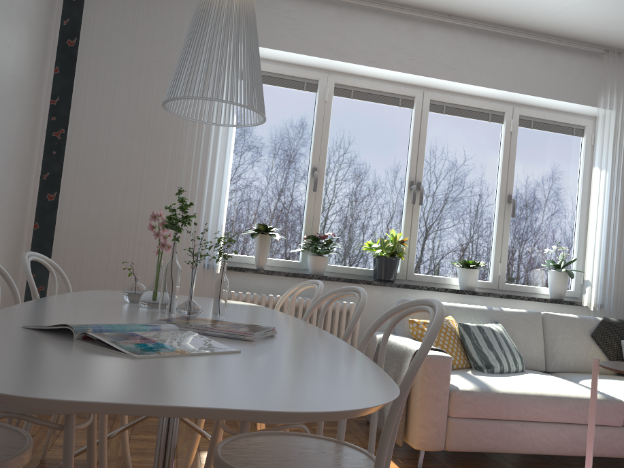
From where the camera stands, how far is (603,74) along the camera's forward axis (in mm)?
4629

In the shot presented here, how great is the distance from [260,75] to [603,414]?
2.77 m

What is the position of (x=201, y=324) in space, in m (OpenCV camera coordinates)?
(-0.28, 0.23, 1.55)

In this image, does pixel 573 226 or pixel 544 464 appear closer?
pixel 544 464

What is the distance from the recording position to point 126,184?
384 centimetres

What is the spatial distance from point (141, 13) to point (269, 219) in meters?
1.61

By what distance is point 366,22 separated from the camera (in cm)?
430

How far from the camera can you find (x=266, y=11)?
4.15 metres

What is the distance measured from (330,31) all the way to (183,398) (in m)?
3.82

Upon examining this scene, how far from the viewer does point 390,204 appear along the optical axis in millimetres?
4558

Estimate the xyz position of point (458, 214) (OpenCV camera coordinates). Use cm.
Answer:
(113, -15, 468)

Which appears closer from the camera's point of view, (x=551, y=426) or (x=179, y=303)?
(x=179, y=303)

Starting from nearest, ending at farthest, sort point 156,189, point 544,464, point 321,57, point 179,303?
1. point 179,303
2. point 544,464
3. point 156,189
4. point 321,57

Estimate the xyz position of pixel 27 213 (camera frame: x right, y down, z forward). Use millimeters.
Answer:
(-1746, -123, 3697)

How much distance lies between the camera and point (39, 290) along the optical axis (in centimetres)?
376

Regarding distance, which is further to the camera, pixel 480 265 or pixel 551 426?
pixel 480 265

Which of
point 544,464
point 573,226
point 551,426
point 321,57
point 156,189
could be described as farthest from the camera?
point 573,226

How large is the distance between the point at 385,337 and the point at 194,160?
2.59 metres

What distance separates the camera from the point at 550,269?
4835mm

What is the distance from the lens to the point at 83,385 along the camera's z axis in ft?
2.68

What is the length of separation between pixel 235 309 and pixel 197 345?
121cm

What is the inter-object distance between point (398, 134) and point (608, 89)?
164 centimetres

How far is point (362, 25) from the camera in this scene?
14.1 ft
